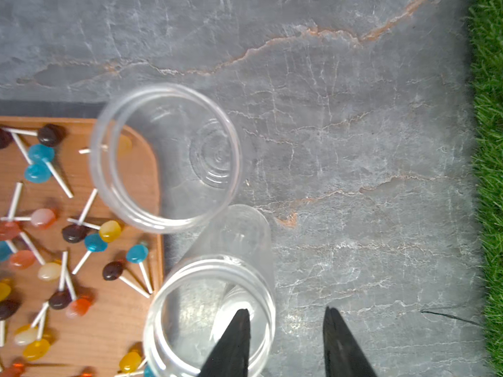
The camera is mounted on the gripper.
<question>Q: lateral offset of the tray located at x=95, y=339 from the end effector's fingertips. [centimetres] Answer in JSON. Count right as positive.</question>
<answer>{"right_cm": -16.5}</answer>
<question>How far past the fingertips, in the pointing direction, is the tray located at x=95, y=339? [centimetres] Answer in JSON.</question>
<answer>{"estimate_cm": 6.9}</answer>
